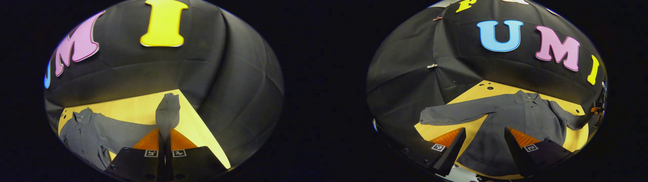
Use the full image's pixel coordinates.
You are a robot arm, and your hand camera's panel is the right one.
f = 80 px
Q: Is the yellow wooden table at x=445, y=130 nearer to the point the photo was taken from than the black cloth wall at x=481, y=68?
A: Yes.
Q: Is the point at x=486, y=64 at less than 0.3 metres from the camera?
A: No.
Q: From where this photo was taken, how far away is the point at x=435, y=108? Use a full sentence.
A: From the viewpoint of this photo, the point at x=435, y=108 is 39.5 centimetres away.
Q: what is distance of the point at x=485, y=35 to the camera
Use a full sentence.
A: In camera coordinates, the point at x=485, y=35 has a depth of 43.8 centimetres.
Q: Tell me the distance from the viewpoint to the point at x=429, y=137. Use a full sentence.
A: The camera sees the point at x=429, y=137 at a depth of 23.4 centimetres.
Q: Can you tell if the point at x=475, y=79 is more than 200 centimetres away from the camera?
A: No.
